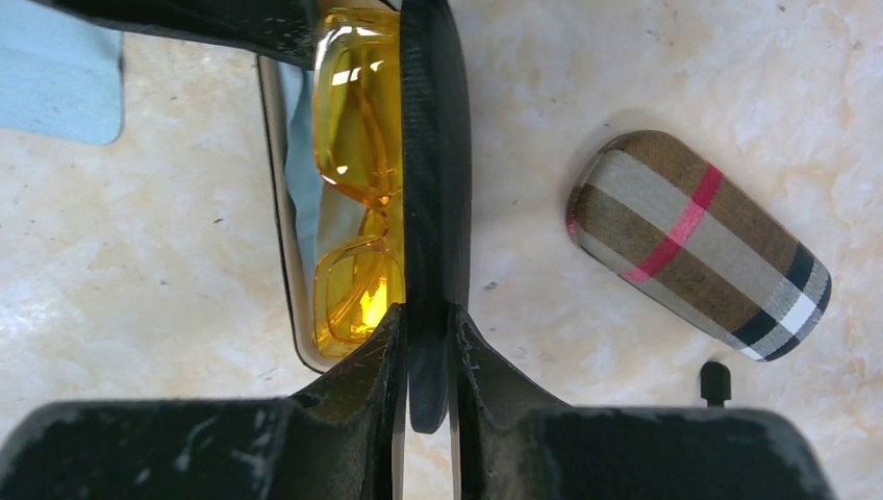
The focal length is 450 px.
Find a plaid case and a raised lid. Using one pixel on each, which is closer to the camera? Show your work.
Plaid case: pixel (691, 245), depth ≈ 19.3 cm
Raised lid: pixel (432, 155), depth ≈ 12.5 cm
Comparison: 12.5 < 19.3
Closer: raised lid
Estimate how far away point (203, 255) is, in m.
0.201
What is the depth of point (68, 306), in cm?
20.1
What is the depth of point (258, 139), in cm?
18.7
